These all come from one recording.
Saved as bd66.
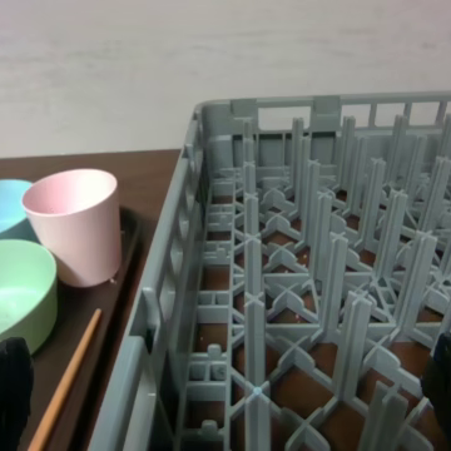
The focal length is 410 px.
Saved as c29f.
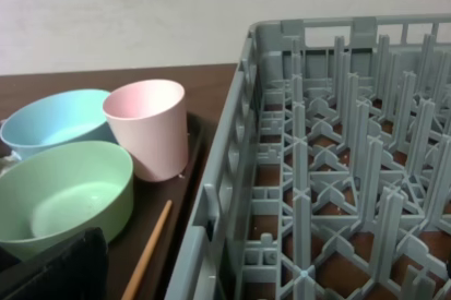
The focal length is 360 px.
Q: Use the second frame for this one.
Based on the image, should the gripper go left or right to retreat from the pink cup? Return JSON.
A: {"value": "right"}
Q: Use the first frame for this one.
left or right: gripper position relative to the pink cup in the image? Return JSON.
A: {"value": "right"}
